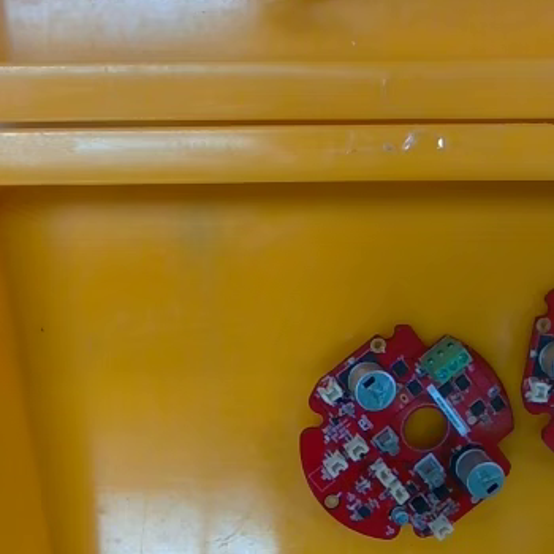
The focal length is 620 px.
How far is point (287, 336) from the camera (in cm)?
25.4
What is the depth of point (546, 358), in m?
0.244
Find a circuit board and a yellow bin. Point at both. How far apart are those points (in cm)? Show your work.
Circuit board: at (360, 461), depth ≈ 25.7 cm
Yellow bin: at (152, 222), depth ≈ 23.9 cm
Offset in the image plane ≈ 12.5 cm
Depth offset = 25.7 − 23.9 = 1.8 cm
Total distance = √(offset in the image plane² + depth offset²) = √(12.5² + 1.8²) = 12.6 cm
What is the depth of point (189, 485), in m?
0.276
